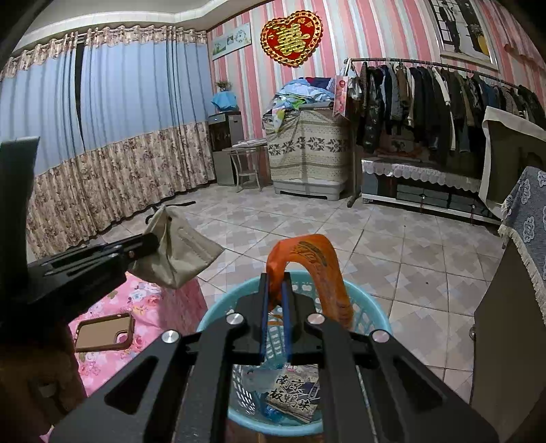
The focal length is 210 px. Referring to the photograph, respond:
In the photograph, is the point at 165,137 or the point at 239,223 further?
the point at 165,137

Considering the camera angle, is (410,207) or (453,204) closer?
(453,204)

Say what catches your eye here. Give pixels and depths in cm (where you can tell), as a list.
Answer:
- brown phone [103,332]
- basket [372,306]: 24.7 cm
- orange wrapper [317,270]

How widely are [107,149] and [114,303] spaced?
233.7cm

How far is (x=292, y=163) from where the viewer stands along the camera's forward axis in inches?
77.46

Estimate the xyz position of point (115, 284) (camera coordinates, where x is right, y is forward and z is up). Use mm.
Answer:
(-91, 92, -35)

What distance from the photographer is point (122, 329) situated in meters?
0.25

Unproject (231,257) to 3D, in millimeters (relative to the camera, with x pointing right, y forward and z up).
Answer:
(-259, 1266, -208)

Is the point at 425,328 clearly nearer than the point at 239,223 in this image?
Yes

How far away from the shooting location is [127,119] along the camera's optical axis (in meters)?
1.81

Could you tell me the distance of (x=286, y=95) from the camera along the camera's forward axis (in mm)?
1719

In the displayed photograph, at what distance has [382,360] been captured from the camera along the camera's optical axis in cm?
5.3

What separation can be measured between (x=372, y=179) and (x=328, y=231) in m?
0.72

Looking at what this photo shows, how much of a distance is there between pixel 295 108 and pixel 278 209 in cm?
93.8

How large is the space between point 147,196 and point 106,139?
928mm

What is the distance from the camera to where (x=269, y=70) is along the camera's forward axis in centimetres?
209.8

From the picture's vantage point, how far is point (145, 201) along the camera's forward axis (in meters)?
2.30

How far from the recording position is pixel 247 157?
2.60 meters
